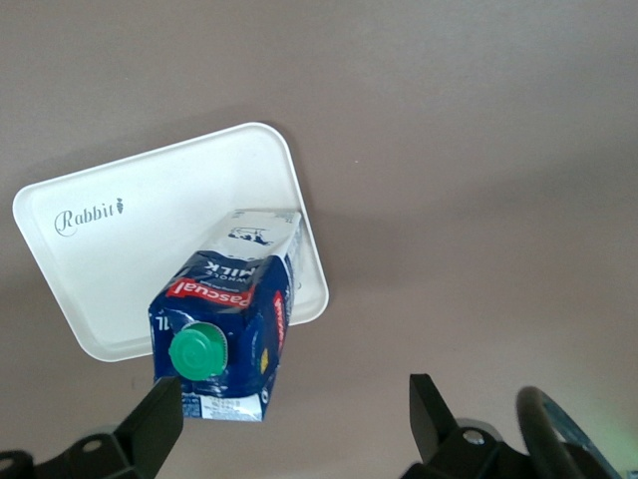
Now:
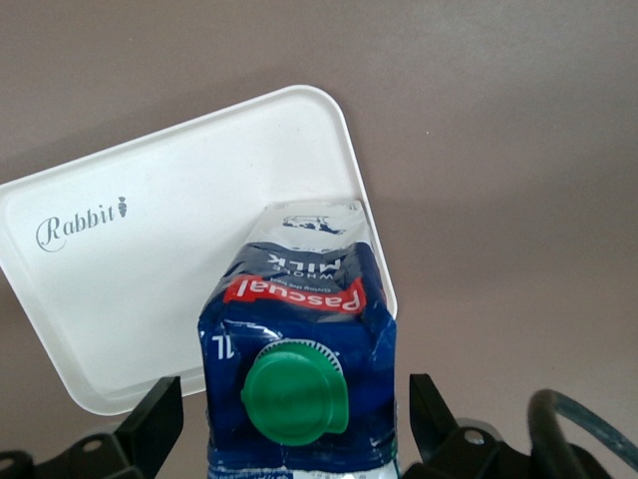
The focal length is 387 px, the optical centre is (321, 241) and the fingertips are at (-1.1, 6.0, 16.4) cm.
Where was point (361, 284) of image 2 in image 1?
[254, 290]
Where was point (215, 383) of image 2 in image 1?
[157, 344]
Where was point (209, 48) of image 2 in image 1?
[186, 88]
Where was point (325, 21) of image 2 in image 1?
[277, 72]
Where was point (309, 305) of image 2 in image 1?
[218, 301]
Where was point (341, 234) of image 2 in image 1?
[268, 245]
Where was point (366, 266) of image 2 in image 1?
[264, 276]
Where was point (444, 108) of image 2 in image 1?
[369, 143]
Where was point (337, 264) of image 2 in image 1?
[252, 271]
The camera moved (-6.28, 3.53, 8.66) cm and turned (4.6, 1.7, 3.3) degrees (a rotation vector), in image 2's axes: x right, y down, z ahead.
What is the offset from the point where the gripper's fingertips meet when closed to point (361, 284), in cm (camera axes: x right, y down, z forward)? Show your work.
Match in image 1: (254, 290)
Lens distortion: small
Corrected for the turn = (254, 290) rotated by (-4.6, -1.7, -3.3) degrees = (245, 327)
Parallax in x = 245 − 361 = -116 px
Pixels from centre = 245 − 321 = -76 px
Depth = (focal length × move right − pixels from centre × move ahead) ÷ parallax = (387 × (-6.28) − (-76) × 8.66) ÷ (-116) = (-2430.36 − (-658.16)) ÷ (-116) = -1772.2 ÷ (-116) = 15.3 cm
Right of the camera = (x − centre x) × depth ÷ focal length = (361 − 321) × 15.3 ÷ 387 = 1.6 cm
Down from the camera = (y − centre y) × depth ÷ focal length = (284 − 241) × 15.3 ÷ 387 = 1.7 cm
From the fingertips = (right, down, depth) − fingertips = (1.6, 1.7, 15.3) − (-1.1, 6.0, 16.4) = (2.7, -4.3, -1.1) cm
Between the fingers? no
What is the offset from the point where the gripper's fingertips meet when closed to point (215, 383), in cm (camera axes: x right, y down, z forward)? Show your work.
Match in image 1: (157, 344)
Lens distortion: small
Corrected for the turn = (157, 344) rotated by (-4.6, -1.7, -3.3) degrees = (146, 390)
Parallax in x = 146 − 215 = -69 px
Pixels from centre = 146 − 321 = -175 px
Depth = (focal length × move right − pixels from centre × move ahead) ÷ parallax = (387 × (-6.28) − (-175) × 8.66) ÷ (-69) = (-2430.36 − (-1515.5)) ÷ (-69) = -914.86 ÷ (-69) = 13.3 cm
Right of the camera = (x − centre x) × depth ÷ focal length = (215 − 321) × 13.3 ÷ 387 = -3.6 cm
Down from the camera = (y − centre y) × depth ÷ focal length = (383 − 241) × 13.3 ÷ 387 = 4.9 cm
From the fingertips = (right, down, depth) − fingertips = (-3.6, 4.9, 13.3) − (-1.1, 6.0, 16.4) = (-2.5, -1.1, -3.1) cm
Between the fingers? maybe
